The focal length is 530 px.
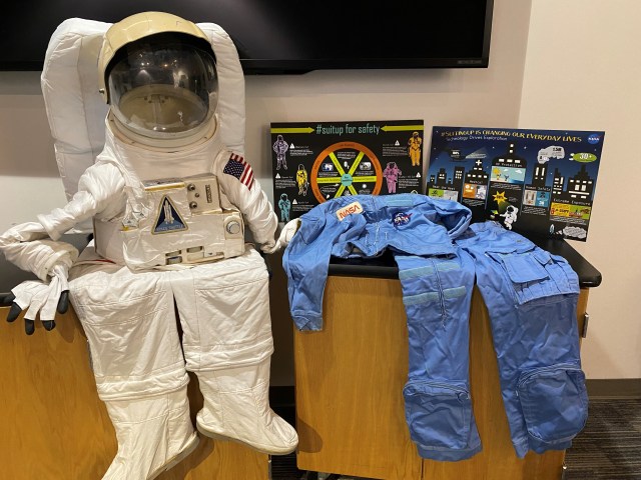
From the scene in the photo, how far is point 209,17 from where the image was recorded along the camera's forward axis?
1.35m

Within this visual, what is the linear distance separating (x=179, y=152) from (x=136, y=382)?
511mm

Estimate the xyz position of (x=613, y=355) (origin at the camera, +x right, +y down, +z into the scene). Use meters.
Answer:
(0.96, 0.38, 1.76)

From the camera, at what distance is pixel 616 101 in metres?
1.49

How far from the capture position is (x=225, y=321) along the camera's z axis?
118 cm

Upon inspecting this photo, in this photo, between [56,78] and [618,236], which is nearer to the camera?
[56,78]

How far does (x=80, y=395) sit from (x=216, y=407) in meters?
0.31

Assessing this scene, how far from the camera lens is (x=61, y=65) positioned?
3.93ft

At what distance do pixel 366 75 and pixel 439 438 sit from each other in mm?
959

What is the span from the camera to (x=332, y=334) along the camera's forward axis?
1272 mm

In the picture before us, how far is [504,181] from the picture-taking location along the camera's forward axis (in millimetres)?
1445

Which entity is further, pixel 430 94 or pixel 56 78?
pixel 430 94

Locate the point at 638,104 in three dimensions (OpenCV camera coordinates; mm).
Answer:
(886, -378, 1485)

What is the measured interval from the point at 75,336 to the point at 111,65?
23.2 inches

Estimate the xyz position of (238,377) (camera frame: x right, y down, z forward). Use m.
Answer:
(-0.18, 0.31, 1.20)

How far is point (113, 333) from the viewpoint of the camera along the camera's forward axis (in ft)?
3.69

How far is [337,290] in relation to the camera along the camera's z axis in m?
1.23

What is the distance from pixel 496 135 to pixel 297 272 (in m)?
0.67

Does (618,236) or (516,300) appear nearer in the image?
(516,300)

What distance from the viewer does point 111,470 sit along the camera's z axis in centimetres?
118

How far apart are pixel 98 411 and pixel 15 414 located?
18 centimetres
